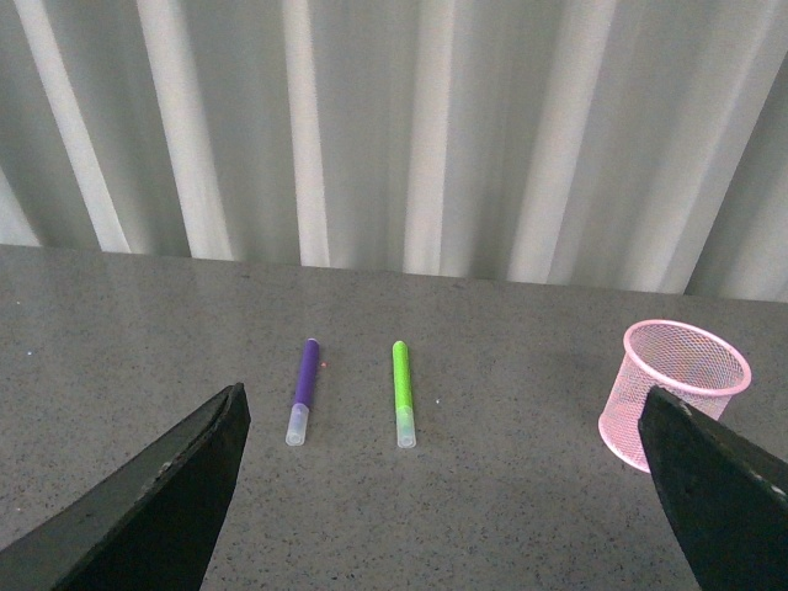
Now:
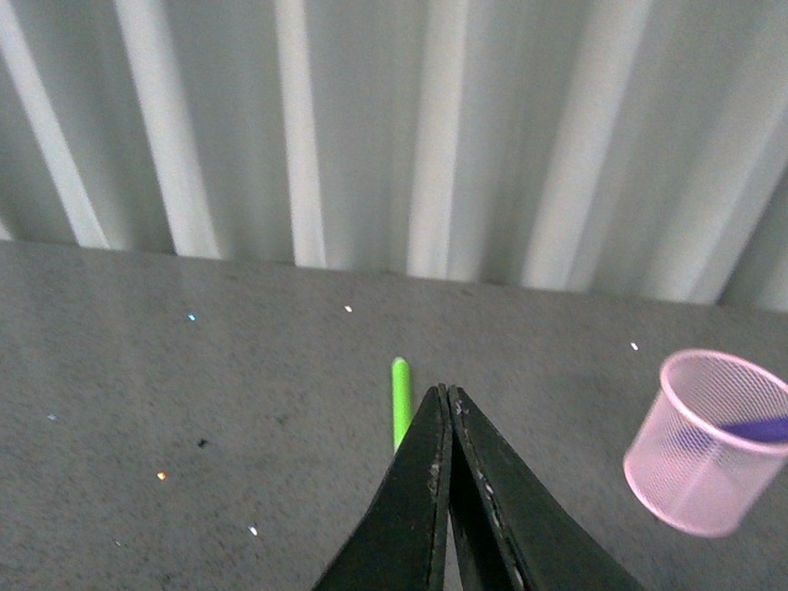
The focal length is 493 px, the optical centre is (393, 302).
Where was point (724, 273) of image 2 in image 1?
[690, 265]
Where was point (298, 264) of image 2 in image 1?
[305, 263]
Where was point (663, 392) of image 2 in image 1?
[626, 353]
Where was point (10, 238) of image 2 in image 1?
[38, 244]
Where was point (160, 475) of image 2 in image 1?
hidden
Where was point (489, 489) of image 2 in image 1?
on the gripper
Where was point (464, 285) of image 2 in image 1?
[456, 279]
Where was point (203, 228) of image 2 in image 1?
[217, 232]
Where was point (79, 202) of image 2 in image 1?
[104, 210]
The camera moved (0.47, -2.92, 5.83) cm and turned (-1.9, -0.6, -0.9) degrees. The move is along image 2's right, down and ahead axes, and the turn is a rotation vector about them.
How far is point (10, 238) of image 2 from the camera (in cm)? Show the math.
Match in image 1: (38, 244)
Lens distortion: small
With the camera's turn undone = (38, 244) rotated by (1.9, 0.6, 0.9) degrees = (45, 222)
Parallax in x = 45 - 10 = 35 px
Pixels from centre = 45 - 393 = -348 px
Depth = (focal length * move right - pixels from centre * move ahead) / parallax = (493 * 0.47 - (-348) * 5.83) / 35 = (231.71 - (-2028.84)) / 35 = 2260.55 / 35 = 64.6 cm
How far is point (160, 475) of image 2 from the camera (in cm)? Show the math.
Match in image 1: hidden, so can't triangulate
Estimated depth ≈ 36.0 cm
